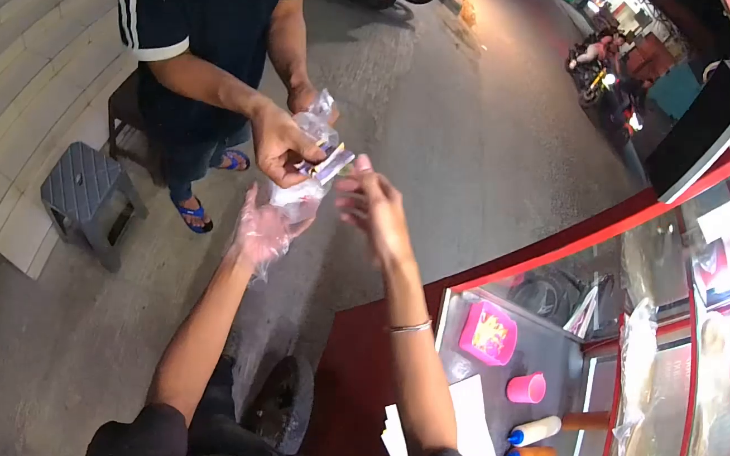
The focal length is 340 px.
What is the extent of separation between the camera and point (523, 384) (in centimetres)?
69.5

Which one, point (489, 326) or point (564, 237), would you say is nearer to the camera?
point (564, 237)

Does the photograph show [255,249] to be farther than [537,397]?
No

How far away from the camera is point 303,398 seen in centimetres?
99.1

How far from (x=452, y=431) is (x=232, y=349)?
1141 millimetres

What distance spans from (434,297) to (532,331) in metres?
0.357

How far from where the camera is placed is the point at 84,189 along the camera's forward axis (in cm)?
85.7

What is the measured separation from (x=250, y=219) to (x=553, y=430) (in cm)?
91.2

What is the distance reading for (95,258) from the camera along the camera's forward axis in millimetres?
1097

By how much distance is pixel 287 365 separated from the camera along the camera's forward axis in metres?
1.274

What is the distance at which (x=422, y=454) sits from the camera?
1.213ft

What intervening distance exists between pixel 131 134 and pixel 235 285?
1.328 metres

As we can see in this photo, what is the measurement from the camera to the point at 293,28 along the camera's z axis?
1.928ft

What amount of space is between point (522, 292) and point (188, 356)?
2117 millimetres

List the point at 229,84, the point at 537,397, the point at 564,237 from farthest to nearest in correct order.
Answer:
the point at 537,397, the point at 564,237, the point at 229,84

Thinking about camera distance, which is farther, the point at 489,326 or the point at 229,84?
the point at 489,326

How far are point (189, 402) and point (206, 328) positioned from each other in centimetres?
11.0

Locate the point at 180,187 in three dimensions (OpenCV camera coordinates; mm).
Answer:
(-831, -177, 1382)

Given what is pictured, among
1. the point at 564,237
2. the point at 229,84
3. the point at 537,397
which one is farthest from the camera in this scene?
the point at 537,397

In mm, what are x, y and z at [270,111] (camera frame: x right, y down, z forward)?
(-127, -158, 435)

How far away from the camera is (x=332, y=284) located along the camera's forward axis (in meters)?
1.700

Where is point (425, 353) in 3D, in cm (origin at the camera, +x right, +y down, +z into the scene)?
(7.7, 15.4, 39.8)

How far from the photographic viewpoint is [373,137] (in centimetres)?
224.0
